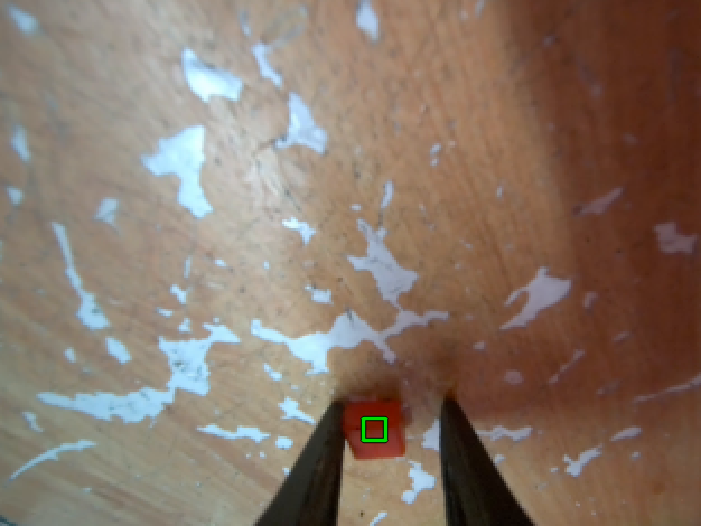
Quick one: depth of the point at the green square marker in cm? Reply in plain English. The estimated depth of the point at the green square marker from the camera is 9 centimeters.
